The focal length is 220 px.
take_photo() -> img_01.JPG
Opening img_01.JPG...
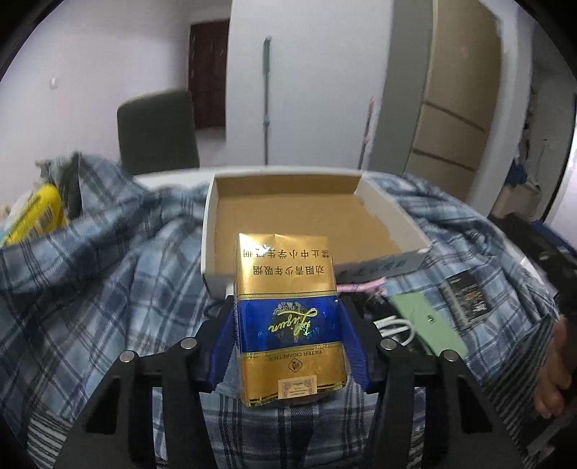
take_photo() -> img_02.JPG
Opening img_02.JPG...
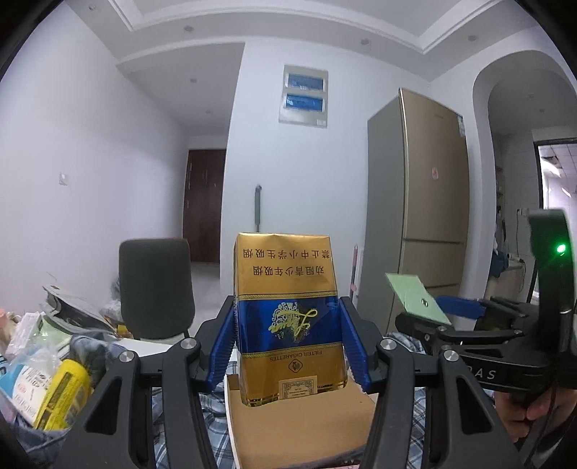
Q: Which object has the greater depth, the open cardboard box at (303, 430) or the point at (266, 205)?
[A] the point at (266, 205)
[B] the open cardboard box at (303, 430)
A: [A] the point at (266, 205)
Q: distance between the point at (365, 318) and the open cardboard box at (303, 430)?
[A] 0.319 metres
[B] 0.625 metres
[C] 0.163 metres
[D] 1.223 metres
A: [D] 1.223 metres
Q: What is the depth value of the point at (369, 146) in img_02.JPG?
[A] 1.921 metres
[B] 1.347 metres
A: [B] 1.347 metres
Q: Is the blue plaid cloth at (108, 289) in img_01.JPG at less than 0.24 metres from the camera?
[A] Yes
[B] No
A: [A] Yes
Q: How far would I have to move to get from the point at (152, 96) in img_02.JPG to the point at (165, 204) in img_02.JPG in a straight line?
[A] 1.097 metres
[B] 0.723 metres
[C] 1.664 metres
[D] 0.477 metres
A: [C] 1.664 metres
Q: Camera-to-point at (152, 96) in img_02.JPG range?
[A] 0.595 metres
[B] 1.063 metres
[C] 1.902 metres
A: [C] 1.902 metres
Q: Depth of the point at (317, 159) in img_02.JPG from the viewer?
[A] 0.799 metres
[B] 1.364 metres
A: [B] 1.364 metres
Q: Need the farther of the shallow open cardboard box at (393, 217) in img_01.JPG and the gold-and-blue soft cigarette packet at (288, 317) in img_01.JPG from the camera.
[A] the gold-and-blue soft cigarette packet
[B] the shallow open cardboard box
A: [B] the shallow open cardboard box
